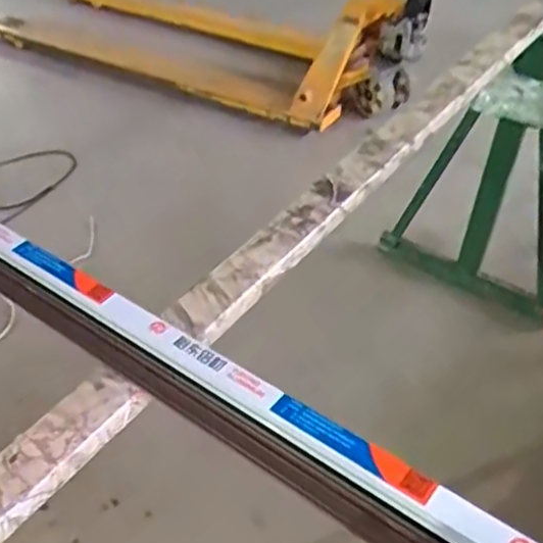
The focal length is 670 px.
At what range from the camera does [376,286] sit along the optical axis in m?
2.05

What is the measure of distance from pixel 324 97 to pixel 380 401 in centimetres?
117.5

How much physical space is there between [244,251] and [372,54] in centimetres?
204.0

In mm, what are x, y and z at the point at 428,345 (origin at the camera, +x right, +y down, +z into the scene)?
(475, 229, 2102)

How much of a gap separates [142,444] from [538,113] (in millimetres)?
1181

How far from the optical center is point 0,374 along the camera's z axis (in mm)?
1772

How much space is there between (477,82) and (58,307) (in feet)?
2.87

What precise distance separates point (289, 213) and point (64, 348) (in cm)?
112.3

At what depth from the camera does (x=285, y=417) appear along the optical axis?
0.61 m

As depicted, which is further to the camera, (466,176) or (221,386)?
(466,176)

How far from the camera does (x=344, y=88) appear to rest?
2725mm

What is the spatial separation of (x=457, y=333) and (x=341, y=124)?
1034 mm

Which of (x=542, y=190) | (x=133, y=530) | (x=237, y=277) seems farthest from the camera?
(x=542, y=190)

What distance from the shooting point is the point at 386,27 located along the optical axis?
265.6 cm

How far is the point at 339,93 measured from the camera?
8.959 feet

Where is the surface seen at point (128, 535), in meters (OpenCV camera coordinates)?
(-0.309, 0.572, 1.394)

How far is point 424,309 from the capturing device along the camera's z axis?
207.1 cm

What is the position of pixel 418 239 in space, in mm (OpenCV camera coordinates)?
(424, -90, 2023)

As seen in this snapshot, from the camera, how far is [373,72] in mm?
2715

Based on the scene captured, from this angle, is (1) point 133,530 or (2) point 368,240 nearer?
(1) point 133,530

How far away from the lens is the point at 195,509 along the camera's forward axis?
4.753ft

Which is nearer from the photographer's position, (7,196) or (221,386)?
(221,386)

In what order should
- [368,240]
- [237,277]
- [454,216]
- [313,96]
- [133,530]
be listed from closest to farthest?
[237,277] < [133,530] < [454,216] < [368,240] < [313,96]
